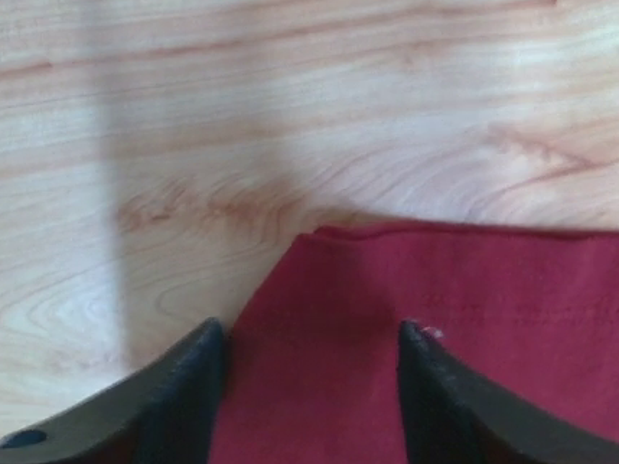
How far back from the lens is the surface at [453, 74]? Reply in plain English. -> Maybe 14.3 centimeters.
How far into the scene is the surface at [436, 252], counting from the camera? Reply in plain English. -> 15.1 centimeters.
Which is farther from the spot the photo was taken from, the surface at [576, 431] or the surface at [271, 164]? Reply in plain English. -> The surface at [271, 164] is more distant.
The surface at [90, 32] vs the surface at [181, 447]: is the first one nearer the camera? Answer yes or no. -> no
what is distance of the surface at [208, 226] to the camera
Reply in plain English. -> The camera is 14.4 centimeters from the surface at [208, 226].
